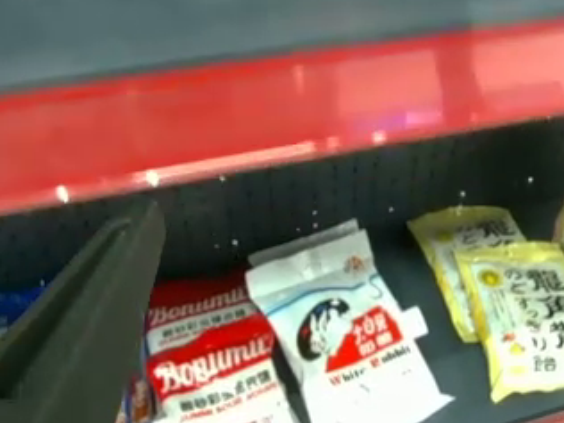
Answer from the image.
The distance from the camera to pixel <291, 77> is 23 centimetres.
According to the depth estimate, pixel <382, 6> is 24 centimetres from the camera.
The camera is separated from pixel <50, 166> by 22 centimetres.
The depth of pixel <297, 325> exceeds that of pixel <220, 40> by 35 centimetres.
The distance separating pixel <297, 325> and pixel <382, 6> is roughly 39 centimetres.
